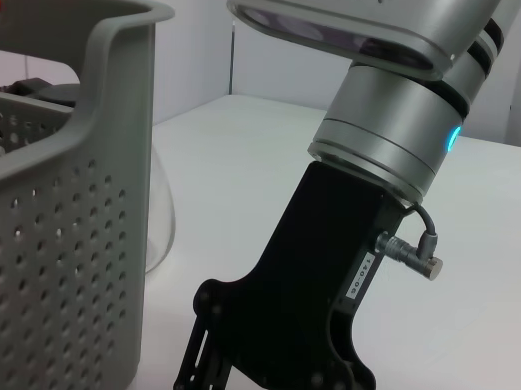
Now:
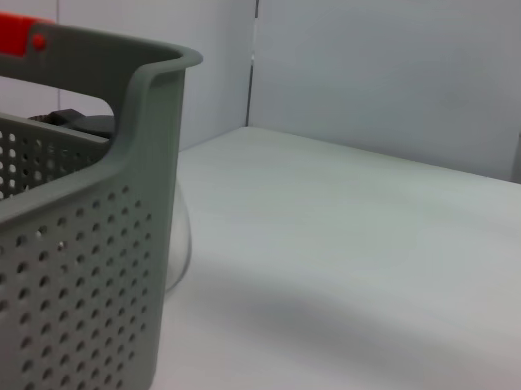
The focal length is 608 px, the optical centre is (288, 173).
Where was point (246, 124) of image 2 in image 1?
[230, 92]
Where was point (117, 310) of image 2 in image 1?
[91, 297]
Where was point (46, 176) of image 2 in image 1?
[10, 152]
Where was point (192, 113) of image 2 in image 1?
[172, 81]
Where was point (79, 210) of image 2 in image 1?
[37, 189]
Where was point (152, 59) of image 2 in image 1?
[115, 13]
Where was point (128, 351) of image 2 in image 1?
[107, 340]
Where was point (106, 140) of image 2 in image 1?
[71, 109]
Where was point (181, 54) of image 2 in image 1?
[150, 8]
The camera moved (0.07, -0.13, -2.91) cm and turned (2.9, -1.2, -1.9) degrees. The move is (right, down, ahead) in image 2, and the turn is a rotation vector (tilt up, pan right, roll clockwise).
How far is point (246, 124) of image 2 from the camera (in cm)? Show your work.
Same point in image 1: (230, 92)
Lens distortion: small
Without the rotation = (230, 92) rotated by (-2.9, 1.2, 1.9) degrees = (245, 122)
Disparity in y = 122 - 124 = -2 px, too small to triangulate
Estimated depth ≈ 92.3 cm
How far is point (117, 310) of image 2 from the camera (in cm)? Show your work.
Same point in image 1: (91, 297)
Lens distortion: small
Without the rotation = (91, 297) rotated by (-2.9, 1.2, 1.9) degrees = (98, 322)
Disparity in x = 98 - 117 = -19 px
Pixels from centre = 98 - 288 = -190 px
Depth = (focal length * move right - pixels from centre * move ahead) / disparity = (608 * 0.07 - (-190) * (-2.91)) / (-19) = (42.56 - 552.9) / (-19) = -510.34 / (-19) = 26.9 cm
